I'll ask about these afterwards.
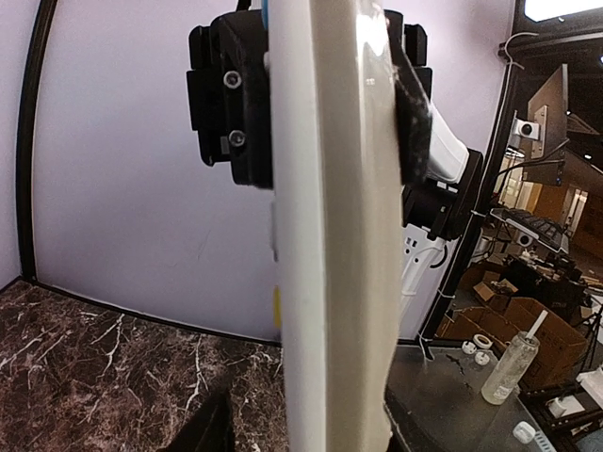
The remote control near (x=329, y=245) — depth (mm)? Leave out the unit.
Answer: 52
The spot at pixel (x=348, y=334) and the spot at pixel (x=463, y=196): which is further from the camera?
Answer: spot at pixel (x=463, y=196)
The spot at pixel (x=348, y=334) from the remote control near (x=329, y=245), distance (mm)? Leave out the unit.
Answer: 16
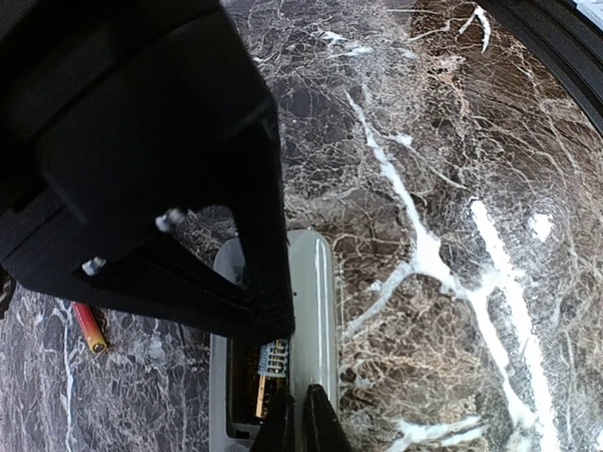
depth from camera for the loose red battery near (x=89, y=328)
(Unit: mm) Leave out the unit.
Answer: 154
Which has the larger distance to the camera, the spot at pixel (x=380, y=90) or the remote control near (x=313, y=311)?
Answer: spot at pixel (x=380, y=90)
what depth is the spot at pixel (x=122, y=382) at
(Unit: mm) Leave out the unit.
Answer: 143
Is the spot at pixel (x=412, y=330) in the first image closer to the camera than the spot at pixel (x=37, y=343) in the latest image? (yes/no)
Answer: no
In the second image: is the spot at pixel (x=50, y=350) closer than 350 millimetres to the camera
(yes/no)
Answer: yes
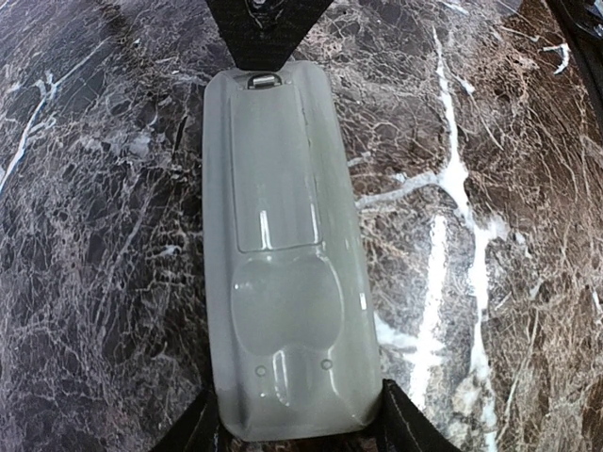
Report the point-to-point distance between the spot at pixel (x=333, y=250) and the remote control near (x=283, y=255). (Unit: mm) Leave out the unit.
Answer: 14
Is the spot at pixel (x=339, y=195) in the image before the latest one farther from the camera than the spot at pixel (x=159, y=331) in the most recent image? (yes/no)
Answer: yes
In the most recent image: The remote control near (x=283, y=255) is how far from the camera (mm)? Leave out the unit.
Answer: 88
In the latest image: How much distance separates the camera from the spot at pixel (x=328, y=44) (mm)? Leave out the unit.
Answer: 142
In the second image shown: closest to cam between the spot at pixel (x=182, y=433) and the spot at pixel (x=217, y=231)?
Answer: spot at pixel (x=182, y=433)
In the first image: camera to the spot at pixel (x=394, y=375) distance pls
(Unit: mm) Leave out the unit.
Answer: 611
